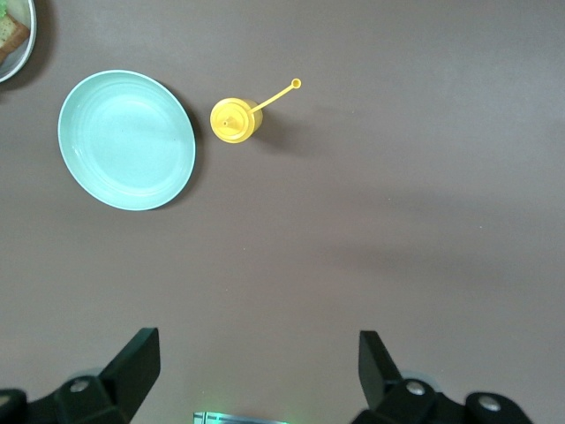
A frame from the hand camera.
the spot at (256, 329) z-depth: 0.610 m
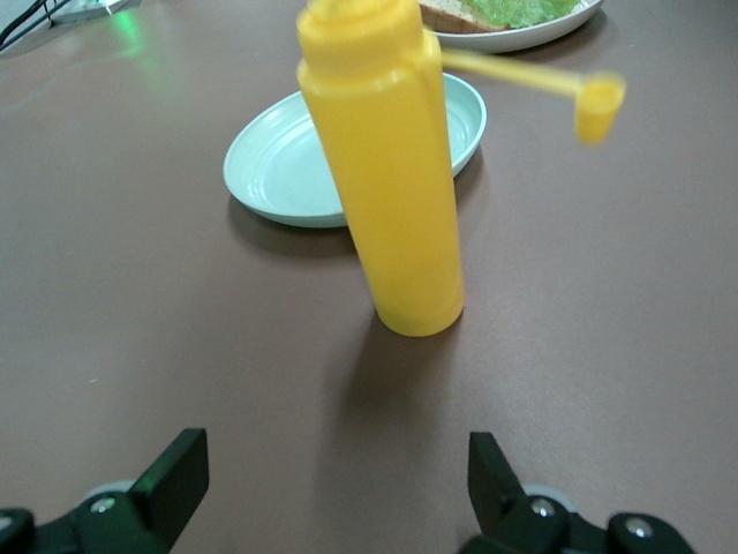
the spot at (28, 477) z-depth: 0.221 m
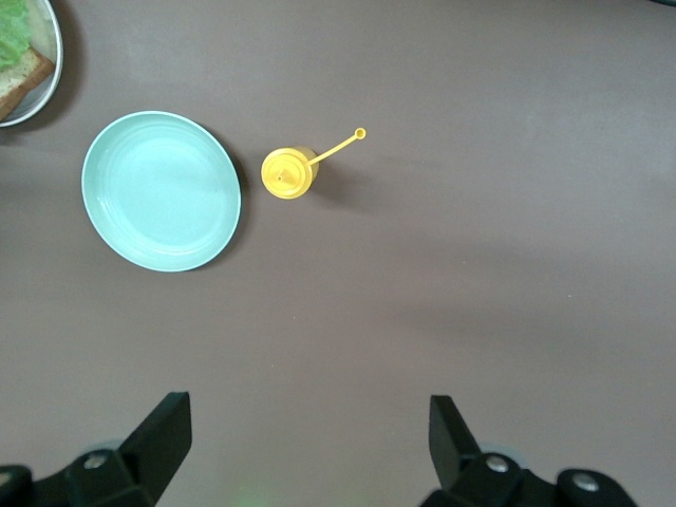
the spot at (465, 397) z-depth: 0.603 m
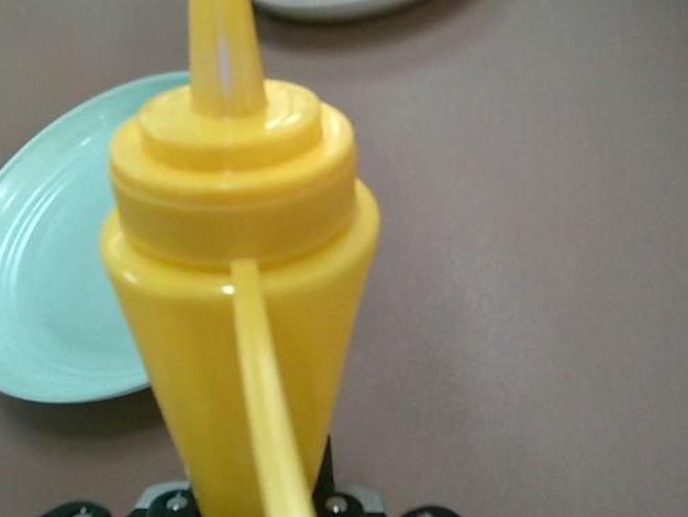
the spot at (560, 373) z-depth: 0.204 m
